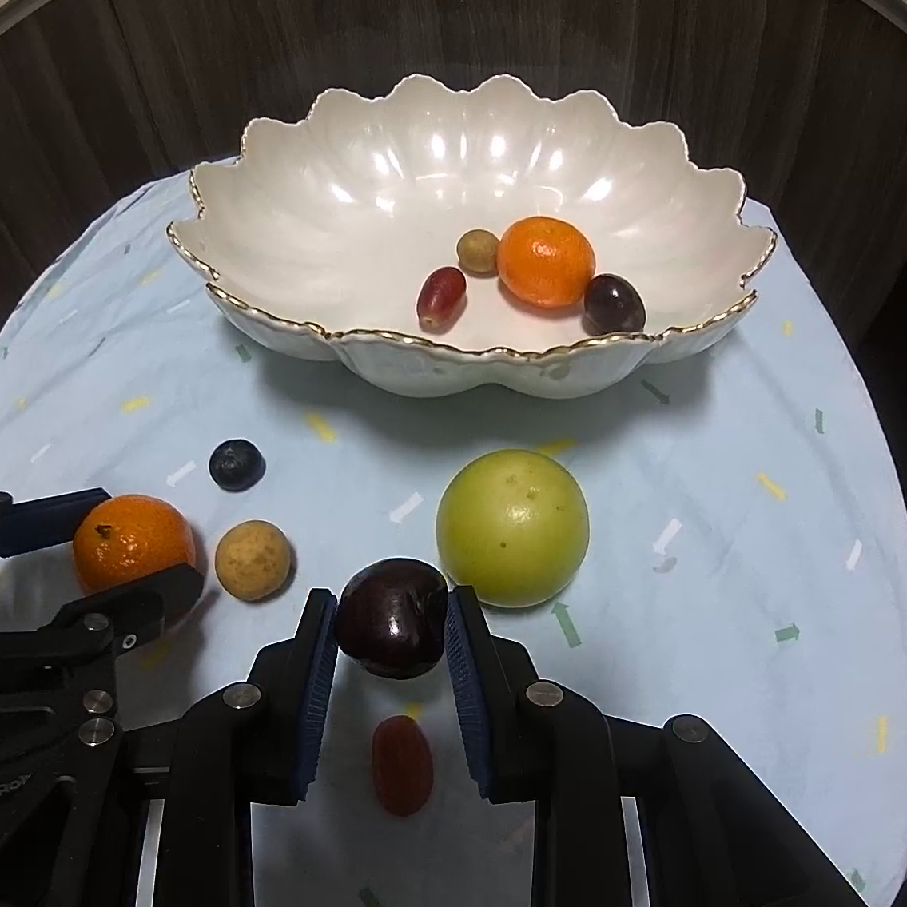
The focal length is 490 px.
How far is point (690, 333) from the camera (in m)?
0.133
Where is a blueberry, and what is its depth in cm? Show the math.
Position in the image: (237, 464)
Opposite edges: (216, 484), (256, 447)
Size in the image = sqrt((256 - 216)^2 + (484 - 447)^2) = 54 px
Real size ≈ 2.2 cm
Distance from the camera = focal length * real size / size in the image = 490 * 2.2 / 54 = 20.0 cm
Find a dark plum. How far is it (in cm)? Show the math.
Position in the image: (391, 618)
Opposite edges: (386, 677), (395, 558)
Size in the image = sqrt((395 - 386)^2 + (677 - 558)^2) = 119 px
Real size ≈ 2.8 cm
Distance from the camera = focal length * real size / size in the image = 490 * 2.8 / 119 = 11.5 cm
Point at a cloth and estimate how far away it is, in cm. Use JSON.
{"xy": [676, 655], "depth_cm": 13.6}
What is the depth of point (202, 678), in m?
0.152
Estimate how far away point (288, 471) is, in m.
0.191
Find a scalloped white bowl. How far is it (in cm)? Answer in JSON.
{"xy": [352, 219], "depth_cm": 27.0}
